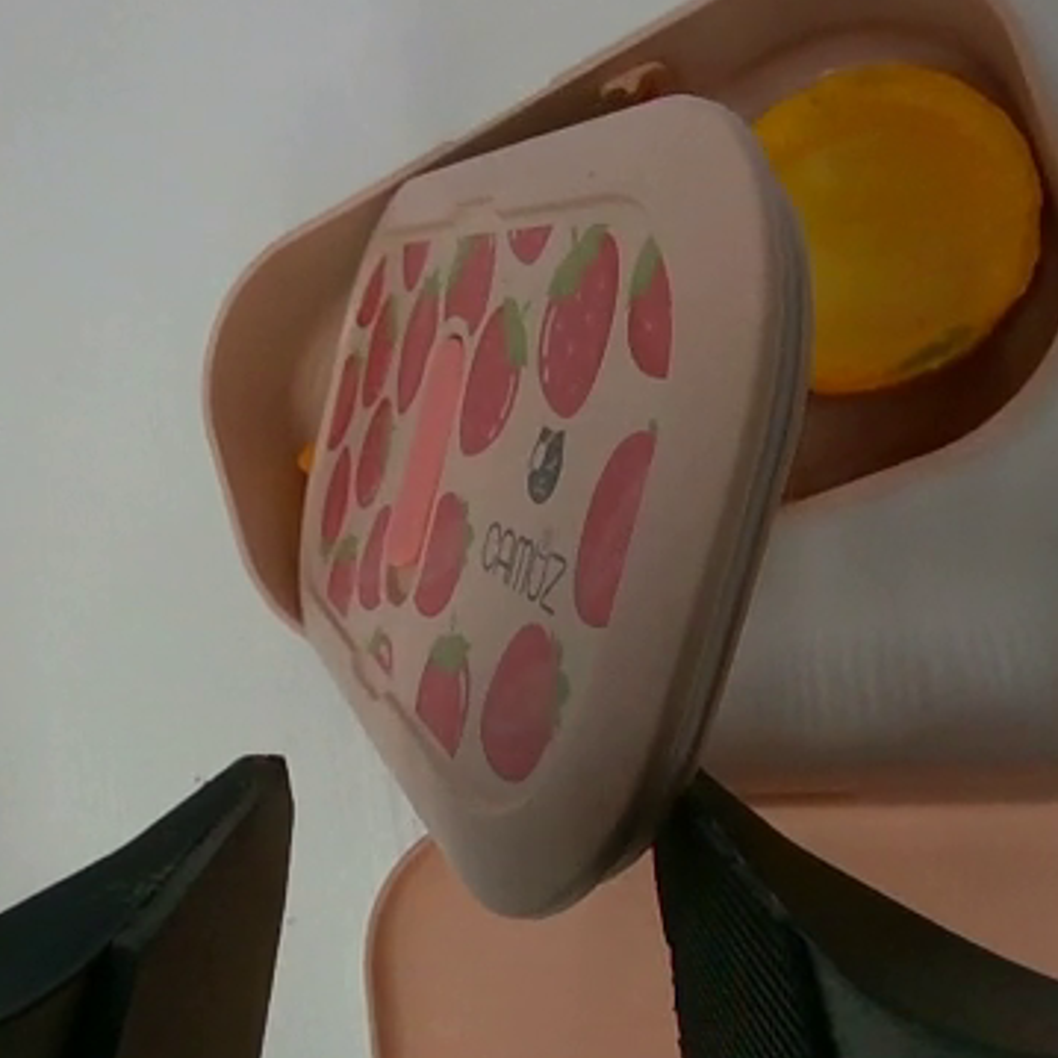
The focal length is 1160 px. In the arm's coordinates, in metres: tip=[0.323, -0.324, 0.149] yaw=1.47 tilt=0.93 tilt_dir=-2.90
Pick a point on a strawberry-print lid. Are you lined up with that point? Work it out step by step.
Strawberry-print lid: at (567, 387)
Going straight down, the gripper lands at: (461, 780)
Offset right in the image ≈ 0.015 m
Offset up in the image ≈ 0.050 m
Image right, in the arm's axes = (cos(yaw), sin(yaw)) = (cos(1.47), sin(1.47)) = (0.101, 0.995)
Image up, in the arm's axes = (-sin(yaw), cos(yaw)) = (-0.995, 0.101)
Move = offset right × image right + offset up × image up = 0.015 × (0.101, 0.995) + 0.050 × (-0.995, 0.101) = (-0.048, 0.020) m
New position = tip + move = (0.323, -0.324) + (-0.048, 0.020) = (0.275, -0.304) m
Distance to move = √((-0.048)² + 0.020²) = 0.052 m
Lined up (within 0.02 m)? 0.052 ≥ 0.02, so no
